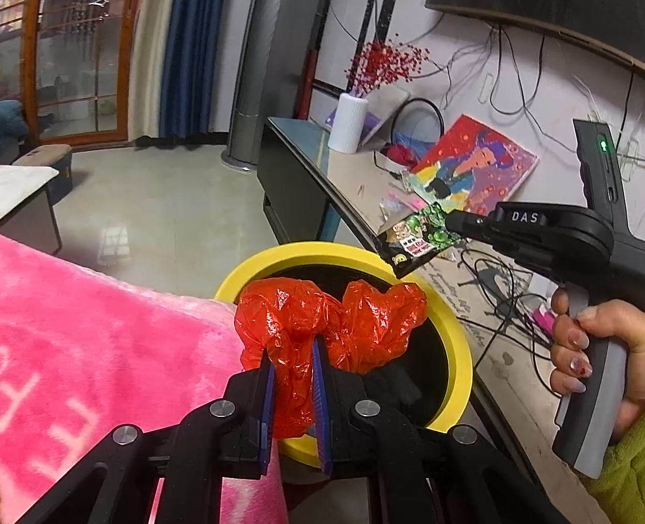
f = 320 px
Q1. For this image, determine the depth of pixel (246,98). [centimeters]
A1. Estimated at 156.5 centimeters.

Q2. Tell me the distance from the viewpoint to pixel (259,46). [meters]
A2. Close to 1.378 meters.

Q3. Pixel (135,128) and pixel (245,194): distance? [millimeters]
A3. roughly 951 millimeters

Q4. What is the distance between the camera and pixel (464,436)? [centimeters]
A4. 6.3 centimeters or so.

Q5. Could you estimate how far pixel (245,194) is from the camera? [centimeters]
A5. It's 154.0 centimeters away.

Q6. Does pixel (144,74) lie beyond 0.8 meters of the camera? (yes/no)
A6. Yes.

